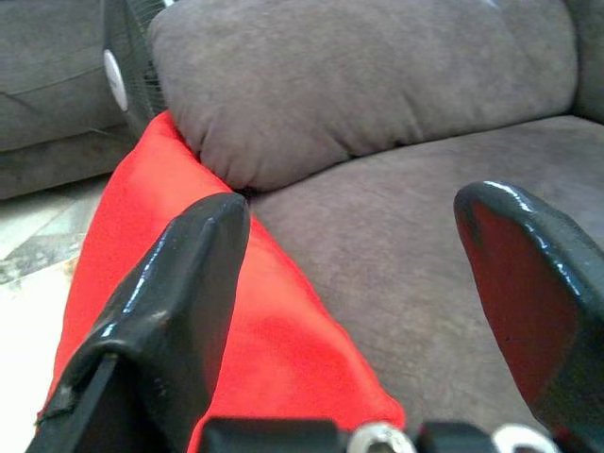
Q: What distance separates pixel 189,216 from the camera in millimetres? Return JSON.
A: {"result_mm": 79}
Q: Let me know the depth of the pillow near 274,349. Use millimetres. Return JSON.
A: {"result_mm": 250}
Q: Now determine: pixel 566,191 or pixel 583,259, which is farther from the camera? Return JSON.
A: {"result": "pixel 566,191"}
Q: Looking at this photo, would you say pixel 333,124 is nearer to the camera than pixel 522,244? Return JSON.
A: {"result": false}
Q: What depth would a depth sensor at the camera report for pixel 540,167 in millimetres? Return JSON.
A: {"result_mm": 410}
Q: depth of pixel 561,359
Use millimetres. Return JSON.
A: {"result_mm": 64}
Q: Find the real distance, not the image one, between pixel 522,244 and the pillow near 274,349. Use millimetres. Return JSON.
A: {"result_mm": 203}
